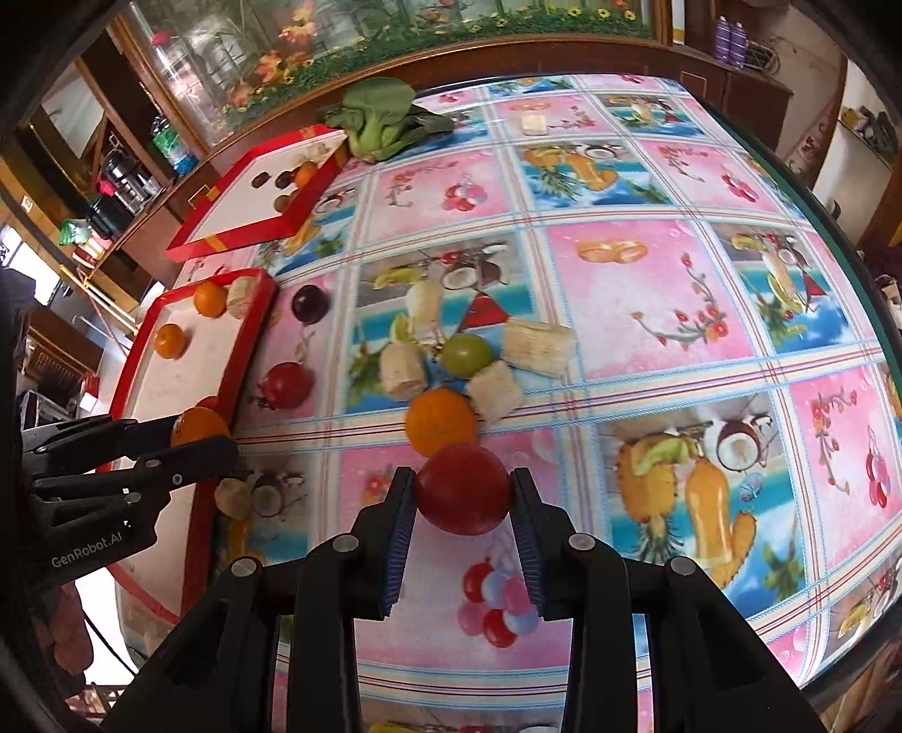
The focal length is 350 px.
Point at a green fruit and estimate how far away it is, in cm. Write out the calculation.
Location: (465, 352)
Edge pixels: (444, 368), (484, 340)
Apparent span = √((484 - 444)² + (368 - 340)²) = 49 px
Real span ≈ 2.6 cm
Distance from the camera = focal length × real span / apparent span = 350 × 2.6 / 49 = 18.6 cm
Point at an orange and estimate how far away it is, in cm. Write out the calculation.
Location: (440, 418)
Edge pixels: (405, 431), (471, 409)
Apparent span = √((471 - 405)² + (431 - 409)²) = 70 px
Real span ≈ 3.4 cm
Distance from the camera = focal length × real span / apparent span = 350 × 3.4 / 70 = 17.0 cm
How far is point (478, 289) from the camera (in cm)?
22.4
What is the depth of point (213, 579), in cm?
17.6
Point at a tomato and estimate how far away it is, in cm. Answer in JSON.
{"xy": [461, 489], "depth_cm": 10.4}
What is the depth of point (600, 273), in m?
0.21
